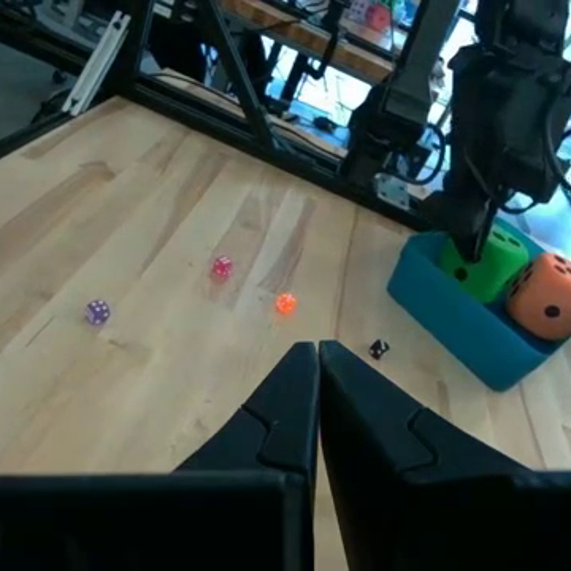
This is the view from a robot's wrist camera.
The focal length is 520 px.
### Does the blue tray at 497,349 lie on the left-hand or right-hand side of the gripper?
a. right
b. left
a. right

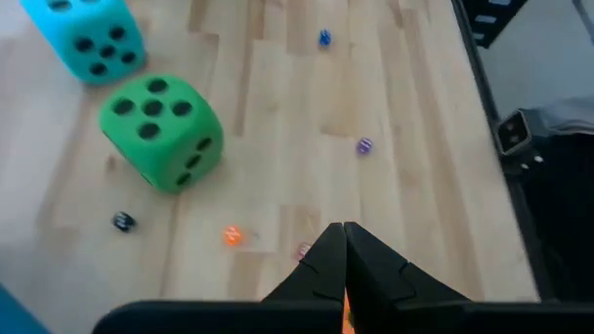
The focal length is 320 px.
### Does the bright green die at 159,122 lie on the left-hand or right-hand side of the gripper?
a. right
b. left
b. left

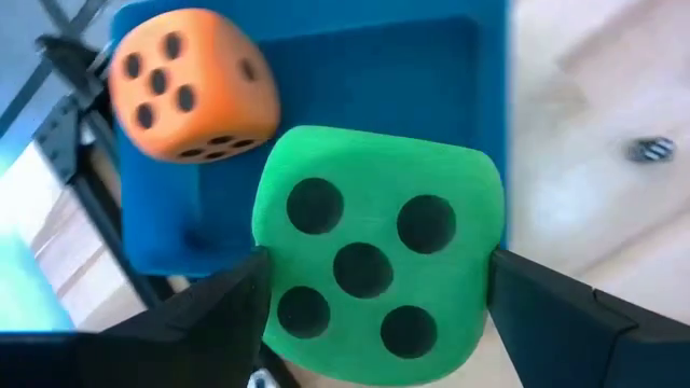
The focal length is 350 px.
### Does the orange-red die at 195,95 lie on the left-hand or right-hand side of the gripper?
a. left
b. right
a. left

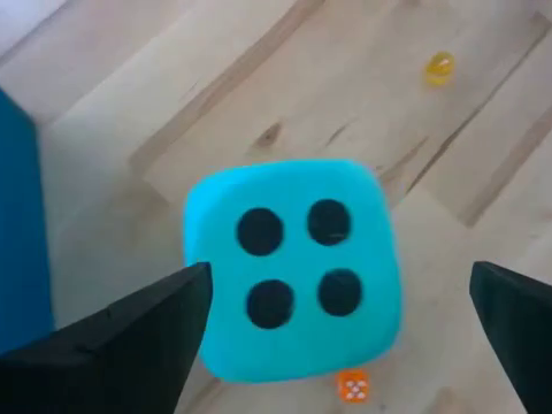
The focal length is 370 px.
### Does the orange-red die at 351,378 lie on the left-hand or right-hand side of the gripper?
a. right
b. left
a. right

